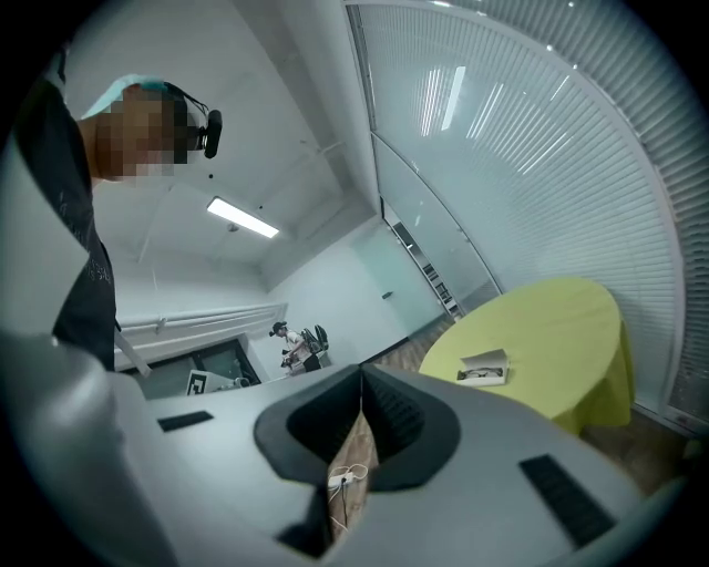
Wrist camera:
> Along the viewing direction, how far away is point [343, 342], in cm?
323.5 cm
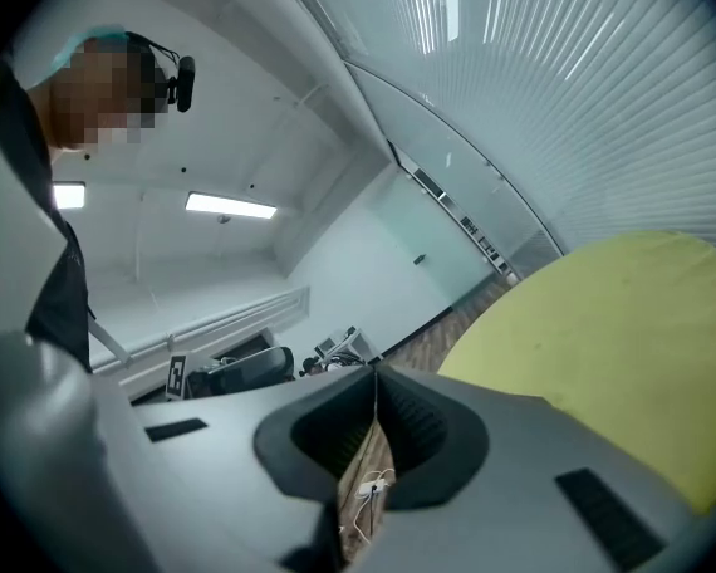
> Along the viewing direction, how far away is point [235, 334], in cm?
253.3 cm
